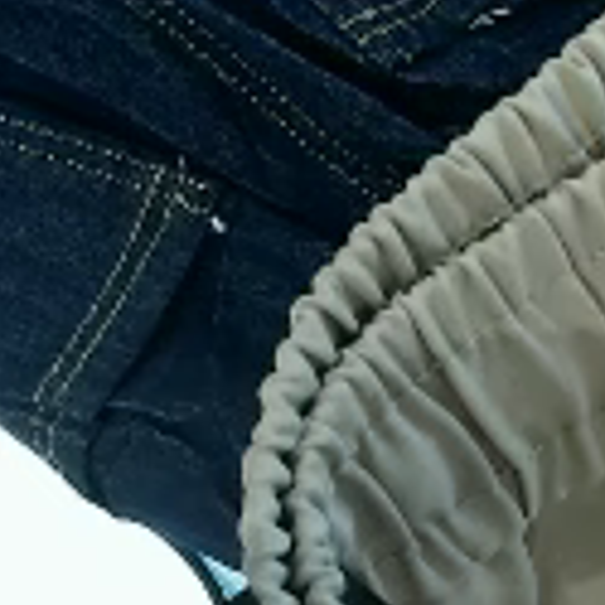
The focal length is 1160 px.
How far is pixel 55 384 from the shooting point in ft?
0.975

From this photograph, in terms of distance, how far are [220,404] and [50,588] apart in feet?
0.334

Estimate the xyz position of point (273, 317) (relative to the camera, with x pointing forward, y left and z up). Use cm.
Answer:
(29.6, 0.7, -0.4)

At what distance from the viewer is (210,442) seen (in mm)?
283

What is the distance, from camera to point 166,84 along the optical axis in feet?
0.992

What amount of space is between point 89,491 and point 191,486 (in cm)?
3.0

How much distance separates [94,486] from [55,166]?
84 mm

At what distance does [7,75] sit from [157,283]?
68 millimetres

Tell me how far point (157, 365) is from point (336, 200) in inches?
2.43

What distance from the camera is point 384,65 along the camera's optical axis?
0.968 ft

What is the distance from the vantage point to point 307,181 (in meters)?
0.300

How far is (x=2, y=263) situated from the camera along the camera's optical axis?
309mm

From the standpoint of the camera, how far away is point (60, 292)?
0.995 ft

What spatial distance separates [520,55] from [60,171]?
12.1 cm

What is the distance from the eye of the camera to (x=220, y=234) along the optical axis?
30.1 centimetres

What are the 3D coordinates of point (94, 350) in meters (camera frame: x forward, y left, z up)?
(0.297, 0.053, -0.012)

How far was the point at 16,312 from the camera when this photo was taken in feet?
1.003

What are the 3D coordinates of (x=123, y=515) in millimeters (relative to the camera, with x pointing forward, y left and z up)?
(295, 46, -55)
